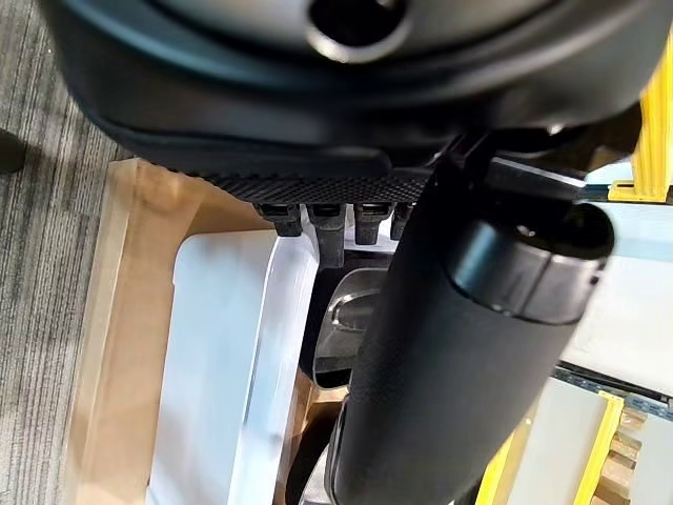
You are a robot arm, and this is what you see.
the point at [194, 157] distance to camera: 6 centimeters
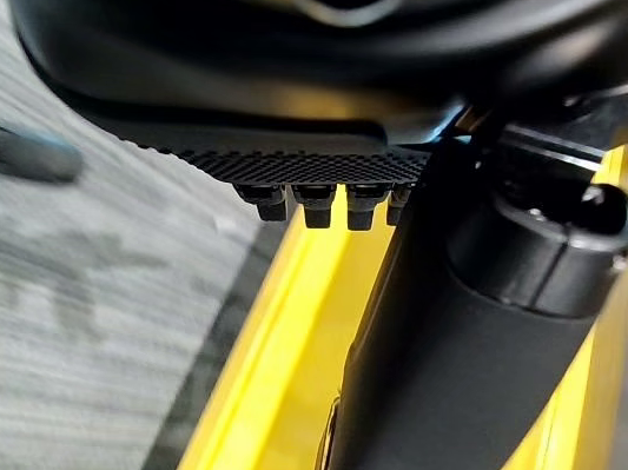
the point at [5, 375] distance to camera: 52 centimeters
